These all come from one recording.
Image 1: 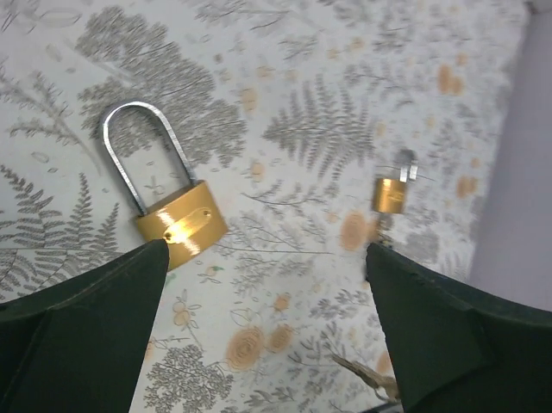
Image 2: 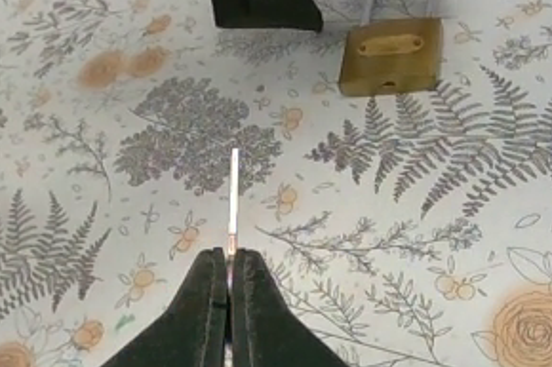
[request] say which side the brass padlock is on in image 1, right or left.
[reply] left
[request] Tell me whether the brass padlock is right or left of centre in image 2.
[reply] right
